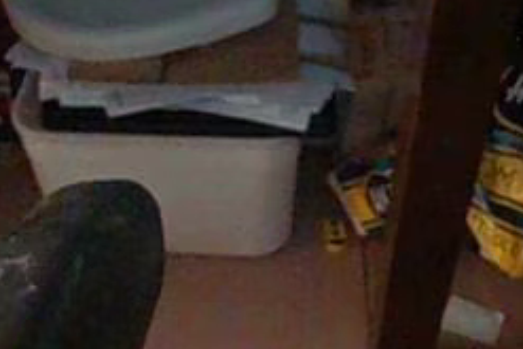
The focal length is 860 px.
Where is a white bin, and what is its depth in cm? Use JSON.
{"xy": [225, 193], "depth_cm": 96.7}
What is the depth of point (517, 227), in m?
0.913
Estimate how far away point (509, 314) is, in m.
1.016
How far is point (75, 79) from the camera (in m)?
0.888
